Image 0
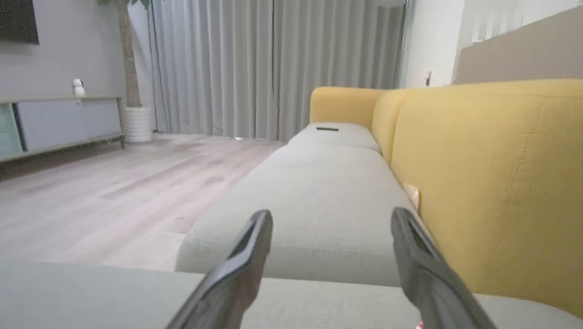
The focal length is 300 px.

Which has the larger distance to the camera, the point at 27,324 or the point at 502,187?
the point at 502,187
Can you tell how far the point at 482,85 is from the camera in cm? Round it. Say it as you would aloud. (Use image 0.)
seventy-one centimetres
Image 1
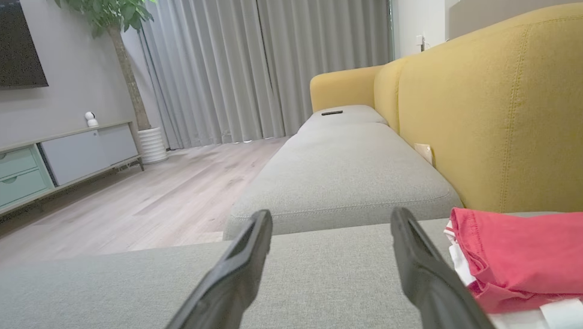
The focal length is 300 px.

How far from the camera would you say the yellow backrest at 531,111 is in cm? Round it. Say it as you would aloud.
forty-six centimetres
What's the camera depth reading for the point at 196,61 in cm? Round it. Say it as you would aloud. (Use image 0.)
three hundred eighty-nine centimetres
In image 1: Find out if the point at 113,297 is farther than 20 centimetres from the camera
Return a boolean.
true
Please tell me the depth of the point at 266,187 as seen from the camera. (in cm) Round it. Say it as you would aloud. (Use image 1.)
seventy-eight centimetres
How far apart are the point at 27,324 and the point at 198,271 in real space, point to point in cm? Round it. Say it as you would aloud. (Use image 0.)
twenty-nine centimetres
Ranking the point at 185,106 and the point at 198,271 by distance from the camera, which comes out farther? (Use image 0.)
the point at 185,106
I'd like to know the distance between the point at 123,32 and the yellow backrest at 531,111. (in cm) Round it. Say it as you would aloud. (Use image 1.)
four hundred three centimetres
